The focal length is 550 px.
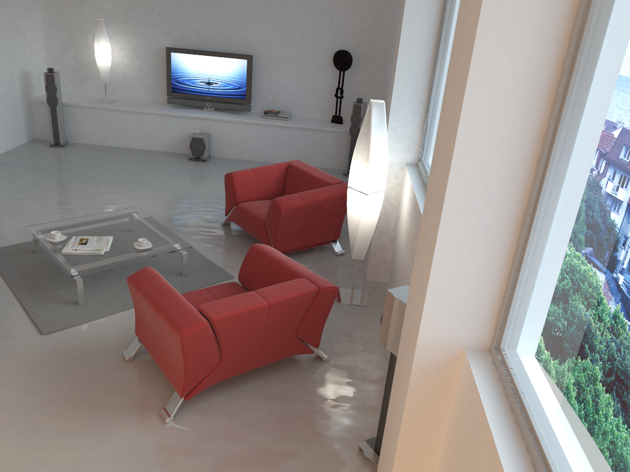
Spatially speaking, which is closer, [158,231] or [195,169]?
[158,231]

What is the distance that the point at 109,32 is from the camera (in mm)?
8693

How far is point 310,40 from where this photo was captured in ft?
28.0

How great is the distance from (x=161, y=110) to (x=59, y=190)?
2.37 m

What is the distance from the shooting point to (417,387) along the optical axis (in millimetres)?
2366

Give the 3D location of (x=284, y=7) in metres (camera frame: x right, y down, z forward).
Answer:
(-0.47, -3.52, 8.37)

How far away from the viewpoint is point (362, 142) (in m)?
4.39

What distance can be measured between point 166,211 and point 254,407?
3524 millimetres

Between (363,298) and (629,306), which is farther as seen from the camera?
(363,298)

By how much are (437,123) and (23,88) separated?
7.00m

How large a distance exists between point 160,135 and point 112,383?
5767 mm

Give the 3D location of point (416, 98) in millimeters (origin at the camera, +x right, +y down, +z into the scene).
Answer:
(855, -1161, 4608)

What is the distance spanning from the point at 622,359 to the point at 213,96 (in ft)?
26.9

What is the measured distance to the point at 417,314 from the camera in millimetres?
2334

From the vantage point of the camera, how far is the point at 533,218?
196cm

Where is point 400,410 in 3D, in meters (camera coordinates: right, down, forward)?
(0.39, 0.81, 2.52)

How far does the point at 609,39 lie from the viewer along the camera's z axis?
1.56 metres

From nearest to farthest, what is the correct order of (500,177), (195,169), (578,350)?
(578,350), (500,177), (195,169)

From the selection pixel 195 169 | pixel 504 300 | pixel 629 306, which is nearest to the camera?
pixel 629 306

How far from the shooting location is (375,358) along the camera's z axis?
164 inches

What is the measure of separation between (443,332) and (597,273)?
85cm

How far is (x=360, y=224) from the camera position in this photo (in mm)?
4573

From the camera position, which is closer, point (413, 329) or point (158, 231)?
point (413, 329)
